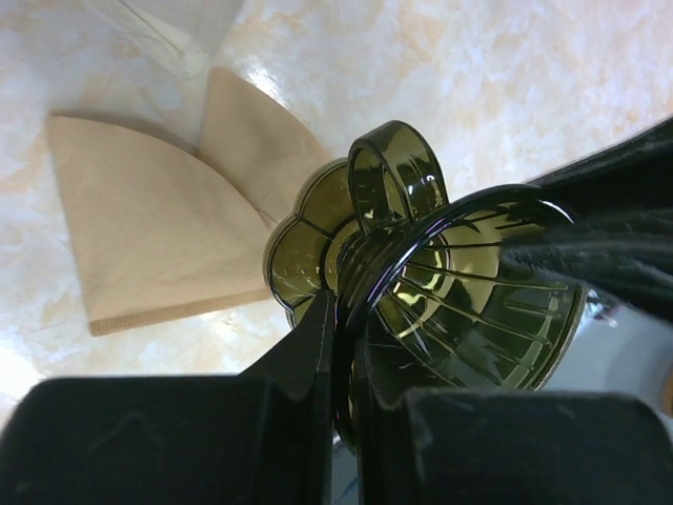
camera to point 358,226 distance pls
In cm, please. 17.0 centimetres.
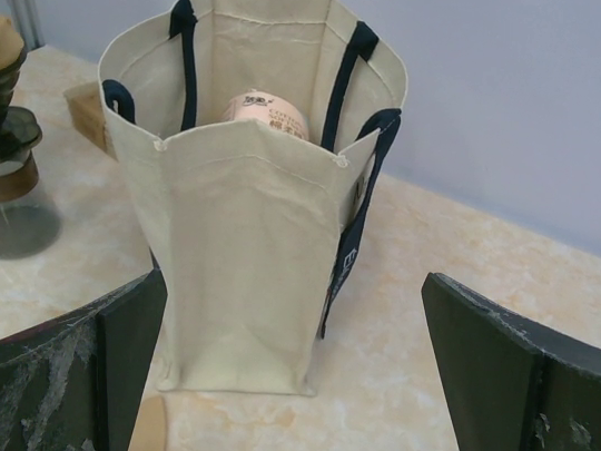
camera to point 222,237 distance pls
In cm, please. 32.4 centimetres.
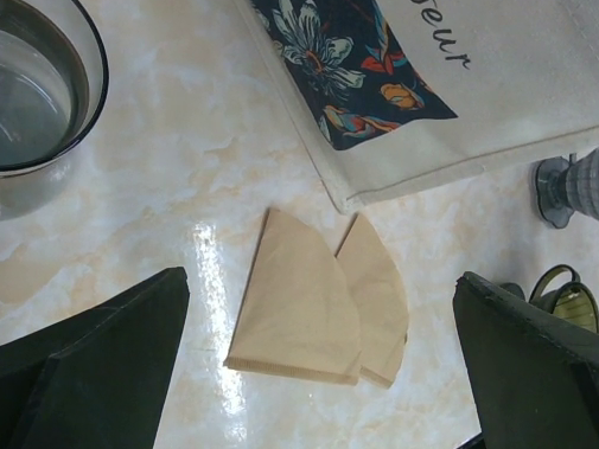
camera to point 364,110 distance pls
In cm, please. 28.4 centimetres.
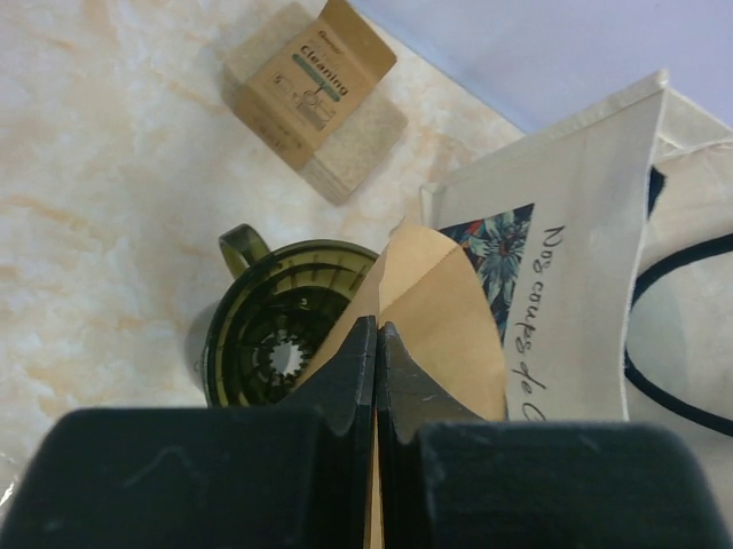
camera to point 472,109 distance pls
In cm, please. 52.6 centimetres.
